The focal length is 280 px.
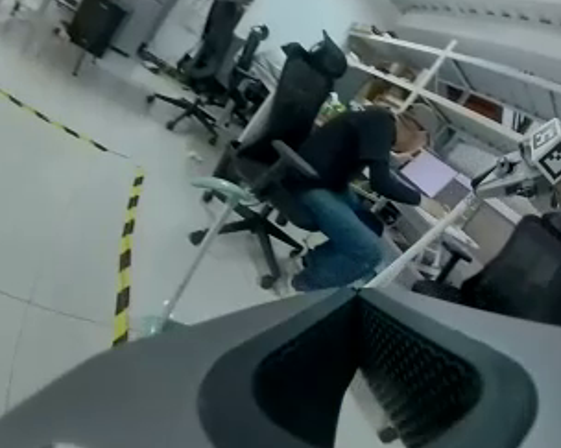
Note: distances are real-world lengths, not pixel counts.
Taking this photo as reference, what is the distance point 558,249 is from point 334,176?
118.7 centimetres

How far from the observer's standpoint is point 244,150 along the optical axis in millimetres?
1303

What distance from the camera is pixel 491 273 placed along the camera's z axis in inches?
46.62

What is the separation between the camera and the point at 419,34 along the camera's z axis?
3.004 meters

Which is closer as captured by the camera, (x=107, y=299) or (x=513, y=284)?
(x=107, y=299)

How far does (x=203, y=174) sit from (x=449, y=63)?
2413 mm

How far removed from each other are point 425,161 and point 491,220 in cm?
194.6

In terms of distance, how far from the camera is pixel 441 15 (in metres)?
2.655

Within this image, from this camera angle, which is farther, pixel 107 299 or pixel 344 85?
pixel 344 85

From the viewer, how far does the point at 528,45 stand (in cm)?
163.3

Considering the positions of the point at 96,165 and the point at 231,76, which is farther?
the point at 231,76

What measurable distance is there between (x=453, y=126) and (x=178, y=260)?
2.709 meters

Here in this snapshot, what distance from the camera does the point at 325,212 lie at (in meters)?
1.213

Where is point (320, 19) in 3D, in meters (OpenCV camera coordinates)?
(0.420, -2.746, 3.085)

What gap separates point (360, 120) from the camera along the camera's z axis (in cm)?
112.7

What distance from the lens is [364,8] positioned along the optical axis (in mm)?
3103

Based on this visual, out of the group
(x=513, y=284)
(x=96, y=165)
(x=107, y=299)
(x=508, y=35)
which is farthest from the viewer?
(x=508, y=35)

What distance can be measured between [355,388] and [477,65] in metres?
2.450

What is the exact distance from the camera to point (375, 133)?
3.624 feet

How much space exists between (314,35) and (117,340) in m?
3.852

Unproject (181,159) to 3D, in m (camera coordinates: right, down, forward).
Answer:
(-0.694, -0.423, 1.915)

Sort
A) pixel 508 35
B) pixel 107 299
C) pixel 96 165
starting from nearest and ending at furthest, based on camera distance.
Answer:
pixel 107 299
pixel 96 165
pixel 508 35

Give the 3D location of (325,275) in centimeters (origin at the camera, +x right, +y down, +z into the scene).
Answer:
(19.8, 23.8, 127.5)
